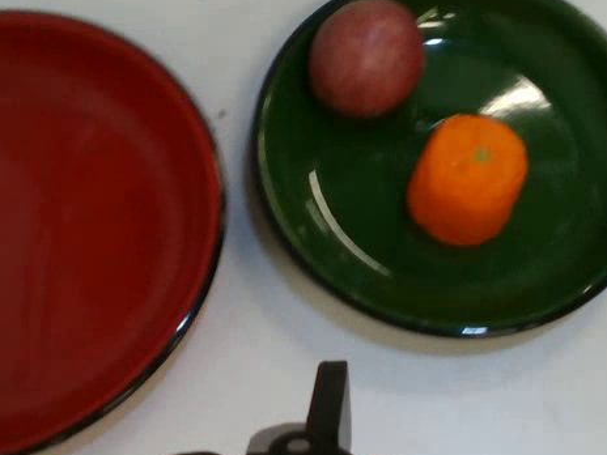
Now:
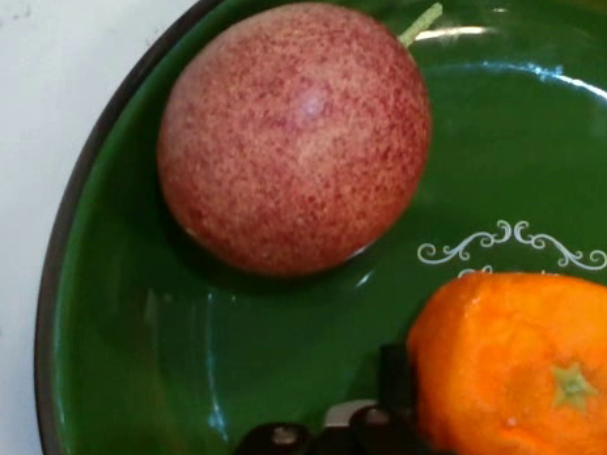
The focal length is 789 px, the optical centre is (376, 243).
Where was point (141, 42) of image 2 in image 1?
[296, 26]
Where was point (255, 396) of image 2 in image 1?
[335, 174]
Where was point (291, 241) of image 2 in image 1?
[358, 90]
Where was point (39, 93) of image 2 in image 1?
[249, 43]
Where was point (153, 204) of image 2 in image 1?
[299, 85]
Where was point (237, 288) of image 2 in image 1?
[331, 130]
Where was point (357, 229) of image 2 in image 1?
[388, 91]
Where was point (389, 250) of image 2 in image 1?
[402, 121]
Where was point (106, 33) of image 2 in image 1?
[281, 21]
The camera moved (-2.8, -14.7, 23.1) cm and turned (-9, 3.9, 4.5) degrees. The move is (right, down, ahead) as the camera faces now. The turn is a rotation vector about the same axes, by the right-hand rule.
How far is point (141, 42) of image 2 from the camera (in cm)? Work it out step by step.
In image 1: (296, 26)
Lens distortion: small
Corrected for the turn = (296, 26) rotated by (9, -3.9, -4.5) degrees = (212, -108)
Parallax in y = -108 - 42 = -150 px
Pixels from centre = -108 - 243 = -351 px
Depth = (focal length · move down - pixels from centre · move ahead) / parallax = (789 · (-14.7) - (-351) · 23.1) / (-150) = (-11598.3 - (-8108.1)) / (-150) = -3490.2 / (-150) = 23.3 cm
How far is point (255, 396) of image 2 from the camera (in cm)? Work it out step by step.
In image 1: (335, 174)
Lens distortion: small
Corrected for the turn = (335, 174) rotated by (9, -3.9, -4.5) degrees = (269, 51)
Parallax in y = 51 - 396 = -345 px
Pixels from centre = 51 - 243 = -192 px
Depth = (focal length · move down - pixels from centre · move ahead) / parallax = (789 · (-14.7) - (-192) · 23.1) / (-345) = (-11598.3 - (-4435.2)) / (-345) = -7163.1 / (-345) = 20.8 cm
